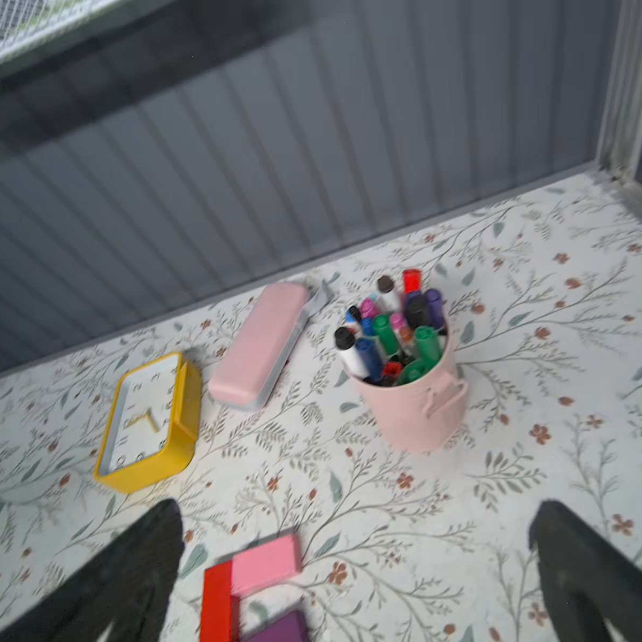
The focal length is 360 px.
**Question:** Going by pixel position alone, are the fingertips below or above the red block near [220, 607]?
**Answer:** Above.

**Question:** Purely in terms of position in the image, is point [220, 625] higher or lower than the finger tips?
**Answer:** Lower.

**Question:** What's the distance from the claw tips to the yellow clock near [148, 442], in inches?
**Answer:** 16.9 in.

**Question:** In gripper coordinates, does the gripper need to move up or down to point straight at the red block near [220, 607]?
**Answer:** Down.

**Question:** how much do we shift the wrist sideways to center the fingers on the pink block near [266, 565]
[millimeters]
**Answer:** 87 mm left.

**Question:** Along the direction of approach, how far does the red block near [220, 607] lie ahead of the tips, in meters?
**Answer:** 0.107 m.

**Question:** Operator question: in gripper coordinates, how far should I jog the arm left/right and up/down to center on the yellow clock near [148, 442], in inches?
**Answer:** 10.1 in left / 9.0 in down.

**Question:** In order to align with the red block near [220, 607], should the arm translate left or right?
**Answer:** Left.

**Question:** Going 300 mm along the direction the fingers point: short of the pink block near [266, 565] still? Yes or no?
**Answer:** No.

